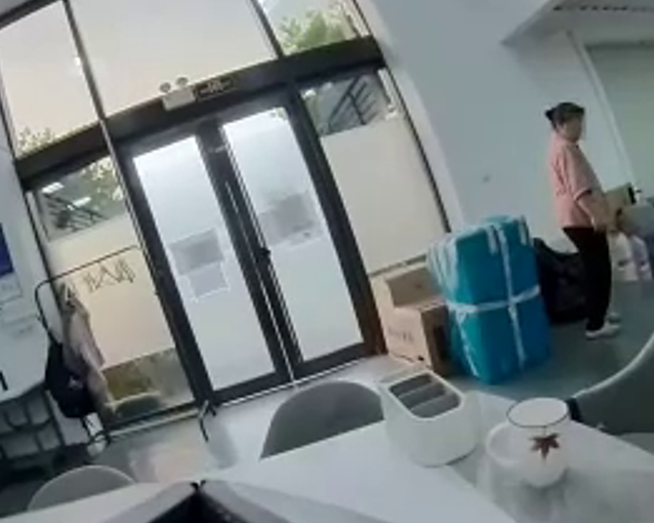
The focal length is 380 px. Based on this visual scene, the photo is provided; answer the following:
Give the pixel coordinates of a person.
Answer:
(575, 201)

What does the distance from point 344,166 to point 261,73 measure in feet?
3.331

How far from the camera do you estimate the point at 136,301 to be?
107.05 inches

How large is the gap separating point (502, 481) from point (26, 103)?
3.898m

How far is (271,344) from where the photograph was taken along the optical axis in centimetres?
300.7

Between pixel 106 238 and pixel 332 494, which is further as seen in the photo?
pixel 106 238

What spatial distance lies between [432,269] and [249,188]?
1503 mm

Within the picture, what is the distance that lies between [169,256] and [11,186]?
1484 millimetres

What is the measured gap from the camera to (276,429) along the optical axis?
2.729ft

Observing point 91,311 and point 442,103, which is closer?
point 91,311

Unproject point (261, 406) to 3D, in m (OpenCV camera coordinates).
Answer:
(-0.456, 1.104, 2.731)

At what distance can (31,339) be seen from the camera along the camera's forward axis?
223.7 centimetres

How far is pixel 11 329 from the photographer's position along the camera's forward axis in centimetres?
219.4

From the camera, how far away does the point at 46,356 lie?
7.423 ft

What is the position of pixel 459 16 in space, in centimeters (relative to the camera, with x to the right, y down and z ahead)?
(124.9, -209.7, 313.5)

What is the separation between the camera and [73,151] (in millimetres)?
2607

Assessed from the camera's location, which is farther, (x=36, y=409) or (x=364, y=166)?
(x=364, y=166)

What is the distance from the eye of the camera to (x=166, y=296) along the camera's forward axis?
9.176 feet
